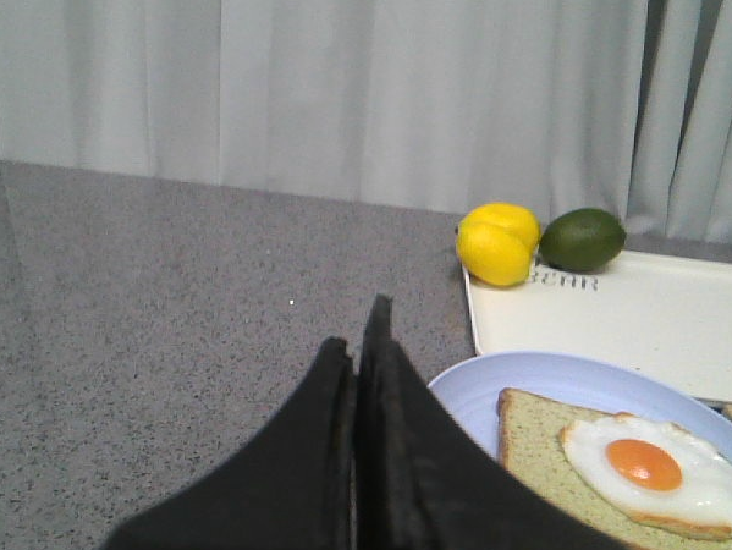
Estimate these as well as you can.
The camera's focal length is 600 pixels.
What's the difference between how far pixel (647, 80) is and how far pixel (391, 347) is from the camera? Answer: 58.2 centimeters
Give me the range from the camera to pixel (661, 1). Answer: 65.5 centimeters
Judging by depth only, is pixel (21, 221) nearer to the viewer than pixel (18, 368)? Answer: No
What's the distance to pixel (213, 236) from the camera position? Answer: 64.6 centimeters
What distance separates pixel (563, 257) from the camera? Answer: 62.9 centimeters
